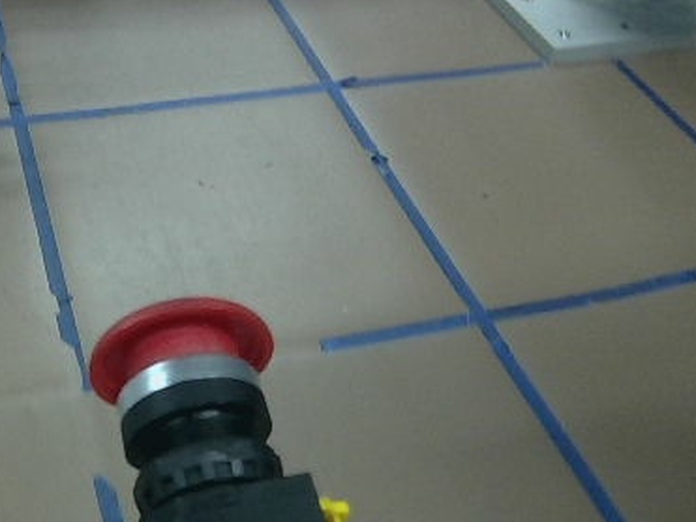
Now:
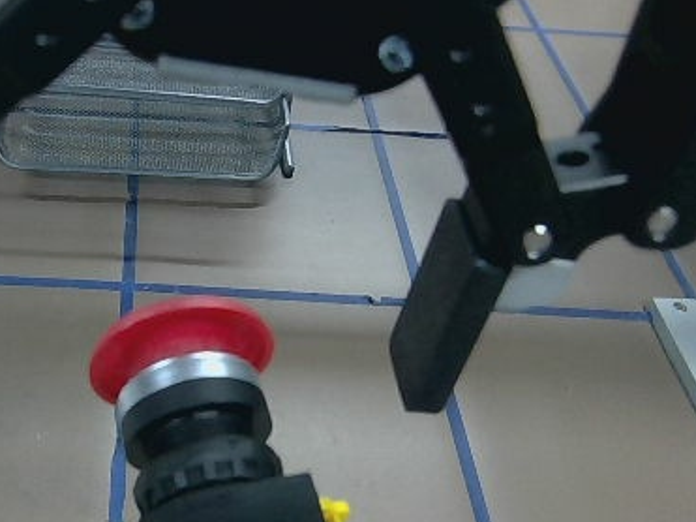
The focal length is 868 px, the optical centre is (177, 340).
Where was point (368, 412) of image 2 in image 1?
[210, 15]
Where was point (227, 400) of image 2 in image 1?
moved
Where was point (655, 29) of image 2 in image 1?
moved
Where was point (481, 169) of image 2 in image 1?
moved
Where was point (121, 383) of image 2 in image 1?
moved
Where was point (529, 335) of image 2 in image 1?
out of view
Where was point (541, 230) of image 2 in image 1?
moved
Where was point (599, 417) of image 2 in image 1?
out of view
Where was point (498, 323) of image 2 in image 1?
out of view
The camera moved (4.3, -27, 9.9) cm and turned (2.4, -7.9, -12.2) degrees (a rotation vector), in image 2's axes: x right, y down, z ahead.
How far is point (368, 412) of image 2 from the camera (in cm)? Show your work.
Match in image 1: (210, 15)
Lens distortion: small
With the camera's turn undone = (210, 15) rotated by (-2.4, 7.9, 12.2) degrees = (394, 77)
Disparity in y = 77 - 412 = -335 px
Pixels from centre = 77 - 340 = -263 px
Depth = (focal length * move down - pixels from centre * move ahead) / disparity = (868 * (-27) - (-263) * 9.9) / (-335) = (-23436 - (-2603.7)) / (-335) = -20832.3 / (-335) = 62.2 cm
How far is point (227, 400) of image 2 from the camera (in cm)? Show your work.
Match in image 1: it moved, so can't triangulate
Depth by eye ~ 17.1 cm
